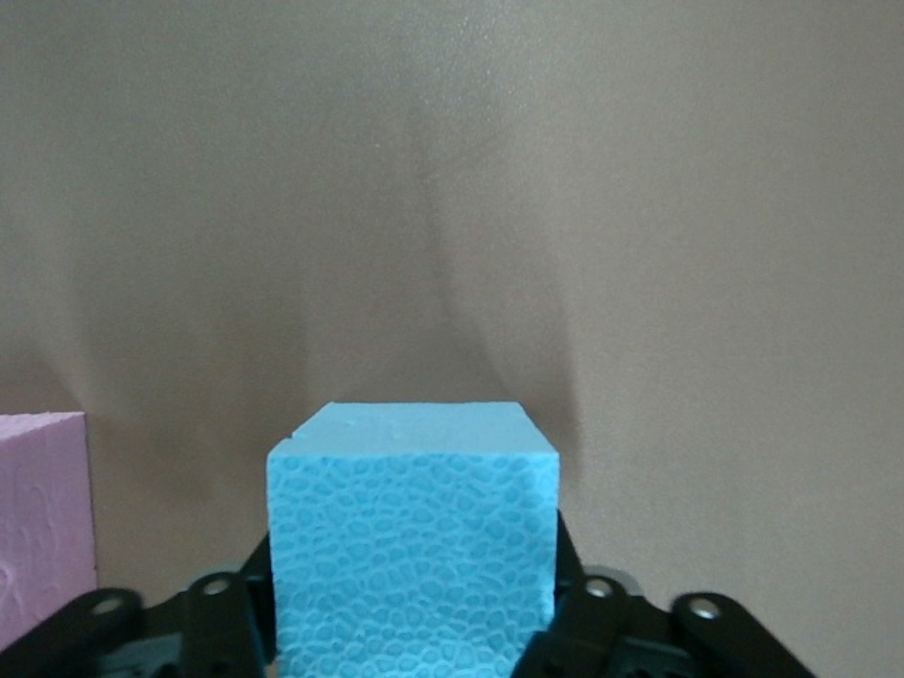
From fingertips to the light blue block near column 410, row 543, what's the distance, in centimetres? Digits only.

5.7

